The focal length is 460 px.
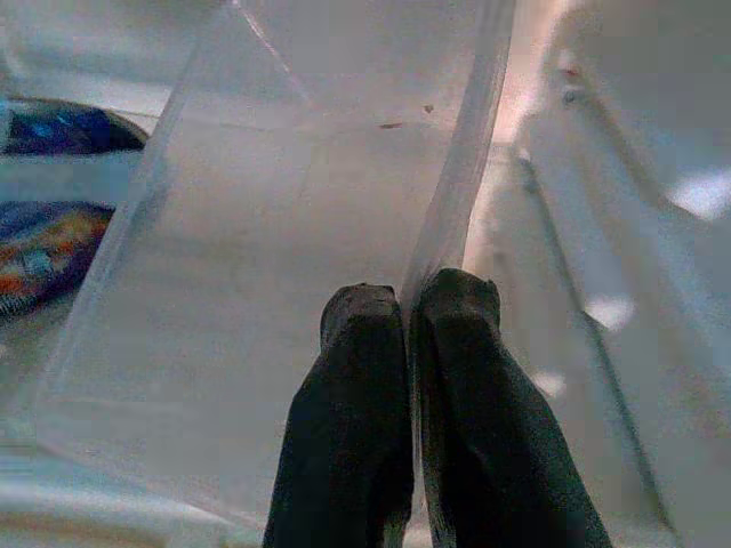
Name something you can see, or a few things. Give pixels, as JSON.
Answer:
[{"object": "clear panel", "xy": [275, 227]}]

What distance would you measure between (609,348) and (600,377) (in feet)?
0.045

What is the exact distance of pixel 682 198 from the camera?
0.550ft

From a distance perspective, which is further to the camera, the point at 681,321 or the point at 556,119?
the point at 556,119

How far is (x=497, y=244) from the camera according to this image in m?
0.317

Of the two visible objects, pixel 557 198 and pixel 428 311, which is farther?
pixel 557 198

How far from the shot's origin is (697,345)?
6.01 inches

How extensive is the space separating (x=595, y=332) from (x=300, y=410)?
7.36 inches

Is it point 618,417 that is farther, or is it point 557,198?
point 557,198

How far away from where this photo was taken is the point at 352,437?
5.6 centimetres

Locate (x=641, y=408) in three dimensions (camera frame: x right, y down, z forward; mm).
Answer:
(106, 53, 175)

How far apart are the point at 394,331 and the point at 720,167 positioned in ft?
0.482

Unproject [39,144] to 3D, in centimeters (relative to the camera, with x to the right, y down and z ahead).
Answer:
(-14.4, -5.5, 20.5)

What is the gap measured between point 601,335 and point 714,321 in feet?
0.200

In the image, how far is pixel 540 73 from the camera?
28.2 centimetres

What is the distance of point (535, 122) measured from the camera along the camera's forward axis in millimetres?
289

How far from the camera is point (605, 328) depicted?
0.204 m

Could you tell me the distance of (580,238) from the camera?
0.769ft
